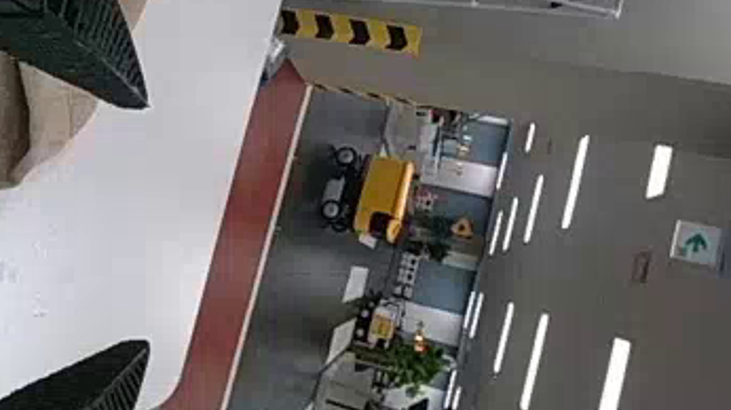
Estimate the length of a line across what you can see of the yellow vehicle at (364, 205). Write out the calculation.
Physical size ≈ 70.7 cm
Endpoints: (358, 232), (376, 158)
Size in the image = √((376 − 358)² + (232 − 158)²) = 76 px
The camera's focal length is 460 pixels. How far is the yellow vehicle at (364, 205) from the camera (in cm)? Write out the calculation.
Distance = focal length × physical size / size in the image = 460 × 70.7 / 76 = 427.9 cm
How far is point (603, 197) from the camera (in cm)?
497.6
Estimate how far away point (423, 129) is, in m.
7.34
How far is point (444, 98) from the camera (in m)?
2.69
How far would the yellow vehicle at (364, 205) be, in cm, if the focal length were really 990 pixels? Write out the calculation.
Distance = focal length × physical size / size in the image = 990 × 70.7 / 76 = 921.0 cm
